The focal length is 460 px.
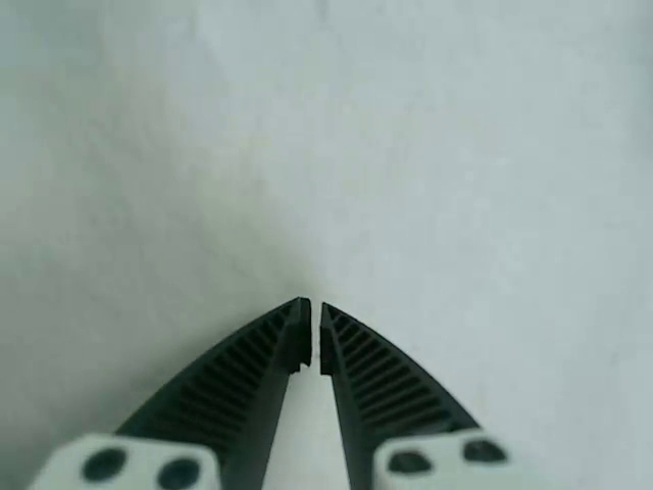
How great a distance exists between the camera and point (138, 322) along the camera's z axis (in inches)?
5.06

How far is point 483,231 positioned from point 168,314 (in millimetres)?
95

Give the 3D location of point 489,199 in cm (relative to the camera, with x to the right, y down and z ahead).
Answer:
(4.7, -1.4, 14.1)

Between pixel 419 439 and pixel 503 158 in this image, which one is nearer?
pixel 419 439

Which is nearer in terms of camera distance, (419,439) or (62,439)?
(419,439)

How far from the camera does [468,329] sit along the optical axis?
0.451ft

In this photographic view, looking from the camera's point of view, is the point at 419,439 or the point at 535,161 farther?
the point at 535,161

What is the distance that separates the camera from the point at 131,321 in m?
0.128

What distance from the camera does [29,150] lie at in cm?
12.9

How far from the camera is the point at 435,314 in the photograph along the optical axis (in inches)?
5.38

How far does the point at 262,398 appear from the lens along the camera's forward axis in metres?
0.094

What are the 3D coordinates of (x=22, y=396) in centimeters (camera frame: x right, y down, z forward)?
(-8.5, 4.1, 12.4)

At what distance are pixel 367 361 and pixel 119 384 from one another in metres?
0.072

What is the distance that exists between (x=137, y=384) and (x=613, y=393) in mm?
140

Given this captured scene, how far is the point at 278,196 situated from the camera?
13.4cm

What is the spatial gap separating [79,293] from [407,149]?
0.102 metres

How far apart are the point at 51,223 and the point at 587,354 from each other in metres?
0.161

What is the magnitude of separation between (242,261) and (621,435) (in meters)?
0.126

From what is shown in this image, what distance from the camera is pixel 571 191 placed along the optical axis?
5.65 inches

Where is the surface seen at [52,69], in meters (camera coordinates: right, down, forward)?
(-0.080, -0.050, 0.131)

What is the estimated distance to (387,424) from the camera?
0.087m
